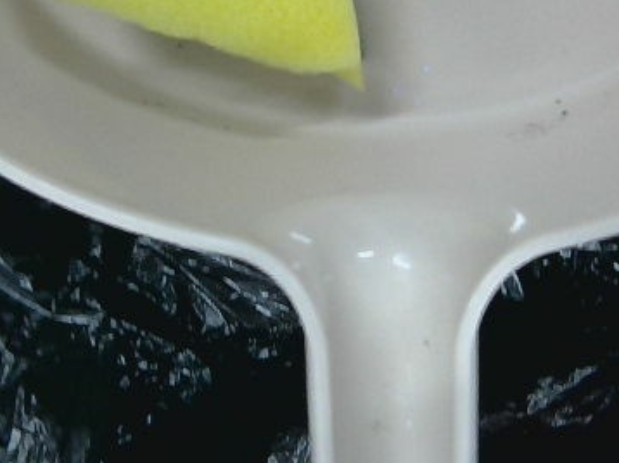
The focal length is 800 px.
What's the spatial distance between the point at (113, 102) and the point at (607, 218) (centimetres)? Just the number.
Answer: 11.0
Can you tell me which is farther away, the point at (153, 361) or the point at (113, 102)?
Answer: point at (153, 361)
What depth would a depth sensor at the camera report for the point at (585, 187) (centimetres)? Just the number.
Answer: 16.2
What's the as-the-crow-flies distance from the point at (116, 80) to the point at (557, 19) (centimetres)? Just the number.
Answer: 10.5
